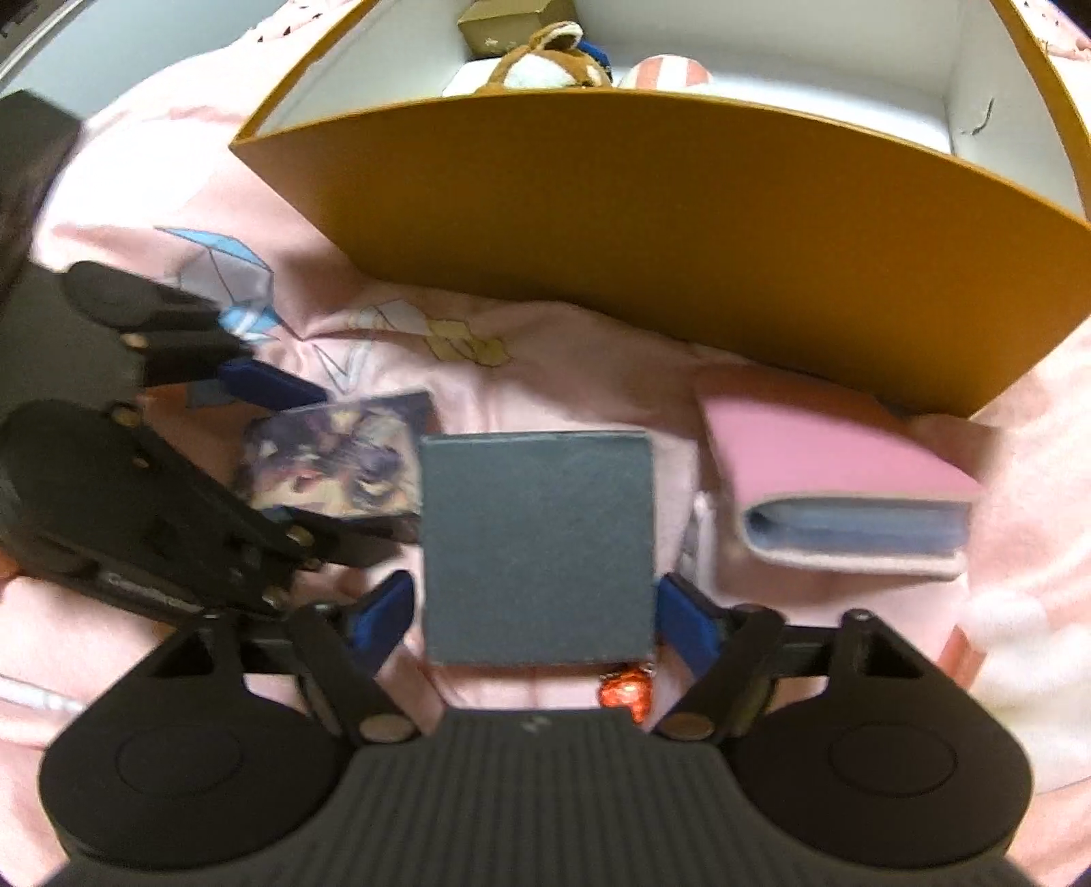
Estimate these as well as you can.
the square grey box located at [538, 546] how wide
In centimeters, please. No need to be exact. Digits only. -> 6
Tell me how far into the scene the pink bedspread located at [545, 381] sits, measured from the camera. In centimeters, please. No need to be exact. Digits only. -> 20
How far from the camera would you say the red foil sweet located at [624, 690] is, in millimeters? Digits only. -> 161
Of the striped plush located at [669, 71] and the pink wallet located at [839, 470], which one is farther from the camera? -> striped plush
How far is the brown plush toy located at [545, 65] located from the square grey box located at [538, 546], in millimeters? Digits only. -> 189
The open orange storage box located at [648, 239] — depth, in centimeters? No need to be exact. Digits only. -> 14
